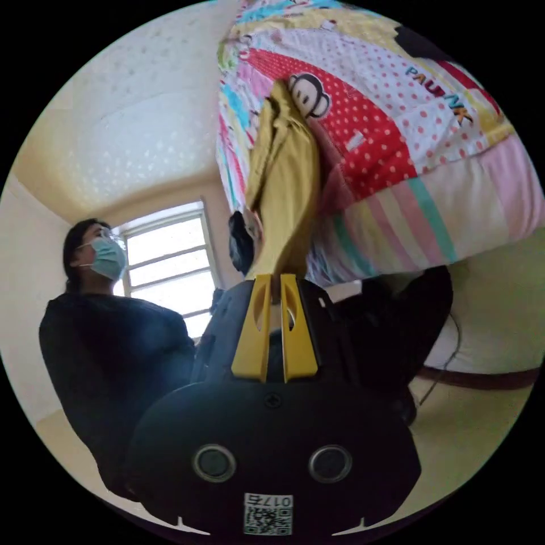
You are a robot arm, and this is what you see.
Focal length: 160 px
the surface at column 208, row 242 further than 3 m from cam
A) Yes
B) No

B) No

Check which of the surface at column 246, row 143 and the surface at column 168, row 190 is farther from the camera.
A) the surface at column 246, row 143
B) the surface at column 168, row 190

B) the surface at column 168, row 190

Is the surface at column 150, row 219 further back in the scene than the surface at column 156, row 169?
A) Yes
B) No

A) Yes

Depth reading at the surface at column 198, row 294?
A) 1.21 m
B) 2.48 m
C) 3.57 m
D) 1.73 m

D) 1.73 m

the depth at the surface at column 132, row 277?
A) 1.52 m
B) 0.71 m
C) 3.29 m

A) 1.52 m

